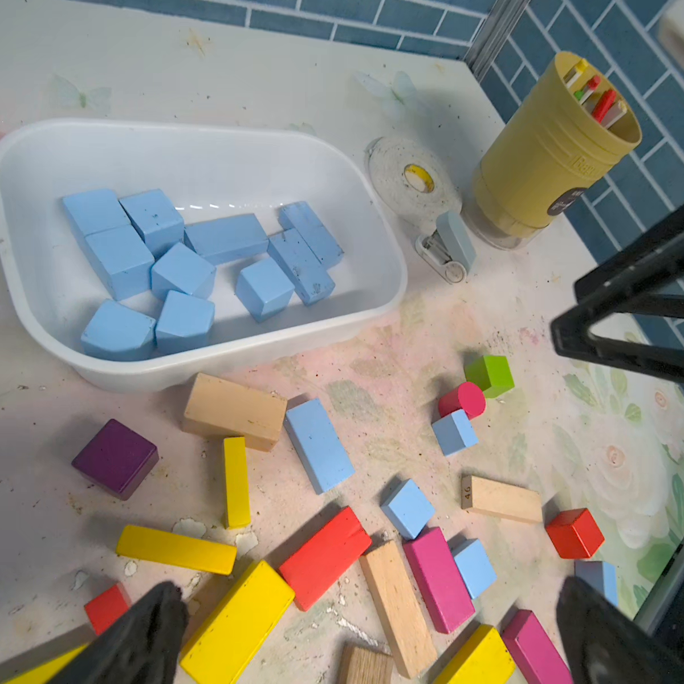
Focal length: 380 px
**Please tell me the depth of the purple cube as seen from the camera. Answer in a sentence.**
From the viewpoint of this photo, the purple cube is 0.209 meters away.

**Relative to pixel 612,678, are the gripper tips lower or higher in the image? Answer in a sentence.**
The gripper tips are higher in the image.

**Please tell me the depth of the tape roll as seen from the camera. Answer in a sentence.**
From the viewpoint of this photo, the tape roll is 0.455 meters away.

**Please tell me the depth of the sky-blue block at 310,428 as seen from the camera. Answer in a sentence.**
From the viewpoint of this photo, the sky-blue block at 310,428 is 0.275 meters away.

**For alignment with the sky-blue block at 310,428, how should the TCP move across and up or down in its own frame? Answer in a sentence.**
The in-plane displacement from the gripper axis to the sky-blue block at 310,428 amounts to 0.042 meters to the left and 0.074 meters down.

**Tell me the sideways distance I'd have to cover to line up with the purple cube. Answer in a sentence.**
To be in line with the purple cube, the fingertips should slide 0.137 meters to the left.

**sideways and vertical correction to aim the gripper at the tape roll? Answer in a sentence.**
To line the gripper up with the tape roll, it should move 0.048 meters to the right and 0.070 meters up.

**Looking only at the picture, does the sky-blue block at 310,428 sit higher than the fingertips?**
Yes.

